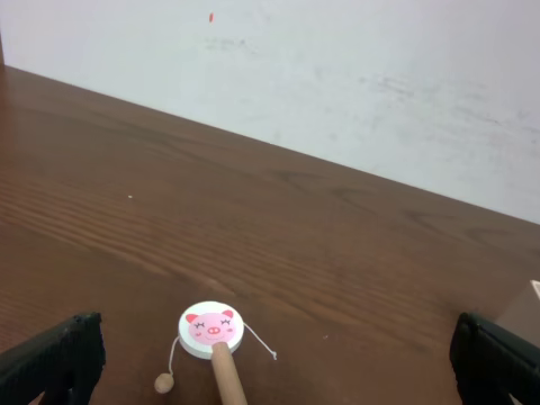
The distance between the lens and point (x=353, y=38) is 515 mm.
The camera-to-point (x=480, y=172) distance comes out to 578 mm.
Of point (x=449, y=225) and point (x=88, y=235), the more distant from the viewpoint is point (x=449, y=225).
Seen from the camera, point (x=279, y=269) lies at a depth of 367 mm.
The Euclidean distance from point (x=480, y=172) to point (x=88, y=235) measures 565 mm.
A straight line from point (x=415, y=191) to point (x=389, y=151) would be 80 mm long.
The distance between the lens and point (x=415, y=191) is 596 mm.
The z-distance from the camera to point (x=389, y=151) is 588 mm.
